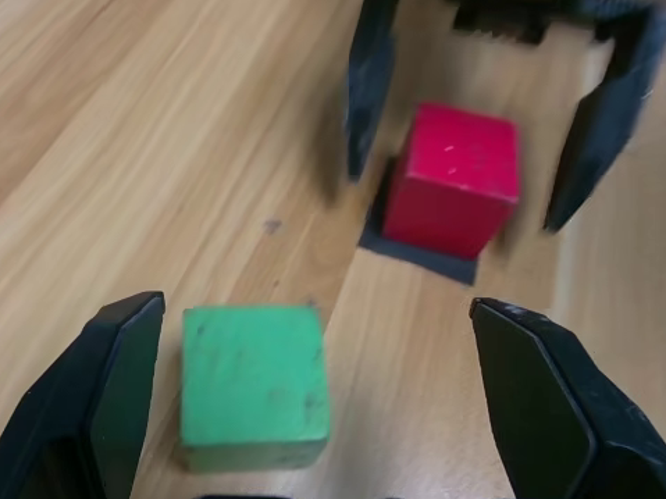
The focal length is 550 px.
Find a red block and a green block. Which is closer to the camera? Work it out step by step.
Red block: at (453, 185), depth: about 18.9 cm
Green block: at (256, 387), depth: about 14.8 cm
Depths: 14.8 < 18.9
Closer to the camera: green block
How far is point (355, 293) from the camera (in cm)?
21.1
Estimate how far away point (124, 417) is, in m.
0.09
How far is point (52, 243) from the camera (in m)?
0.21
